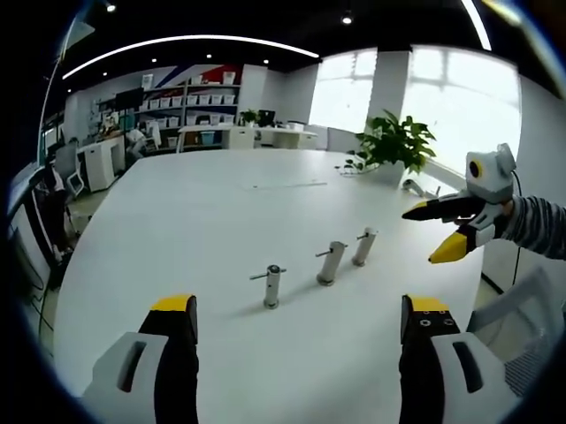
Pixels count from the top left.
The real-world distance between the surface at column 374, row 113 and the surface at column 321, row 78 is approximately 7.0 ft.
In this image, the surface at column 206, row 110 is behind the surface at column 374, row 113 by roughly 4.8 ft.
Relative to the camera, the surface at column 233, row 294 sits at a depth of 0.7 ft.
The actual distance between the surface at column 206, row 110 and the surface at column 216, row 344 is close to 17.6 ft.
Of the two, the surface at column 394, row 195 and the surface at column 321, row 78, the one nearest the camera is the surface at column 394, row 195.
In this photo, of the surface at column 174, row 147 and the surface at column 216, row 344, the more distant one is the surface at column 174, row 147.
